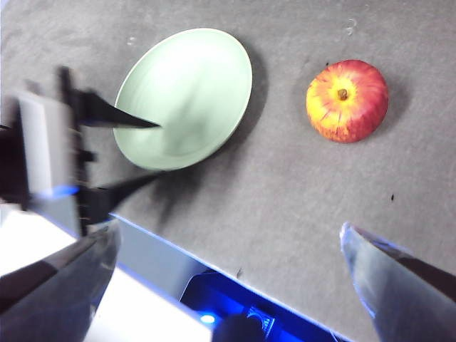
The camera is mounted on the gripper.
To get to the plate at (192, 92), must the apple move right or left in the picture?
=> left
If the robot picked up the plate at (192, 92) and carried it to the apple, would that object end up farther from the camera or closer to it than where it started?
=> closer
